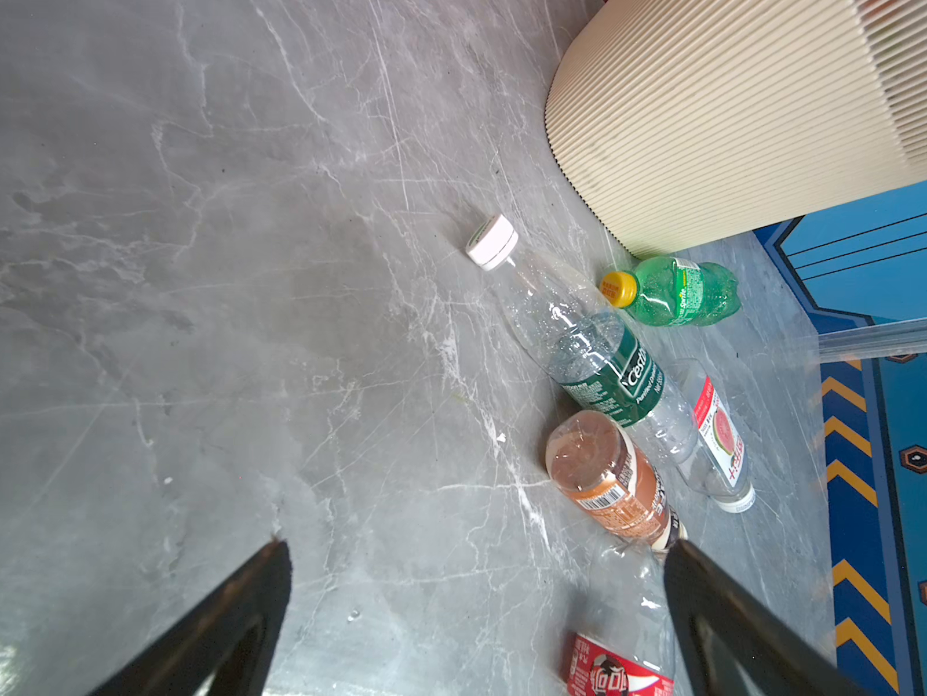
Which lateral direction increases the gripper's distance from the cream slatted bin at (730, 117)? left
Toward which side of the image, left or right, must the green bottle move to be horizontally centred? left
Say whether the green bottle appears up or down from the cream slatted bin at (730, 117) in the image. down
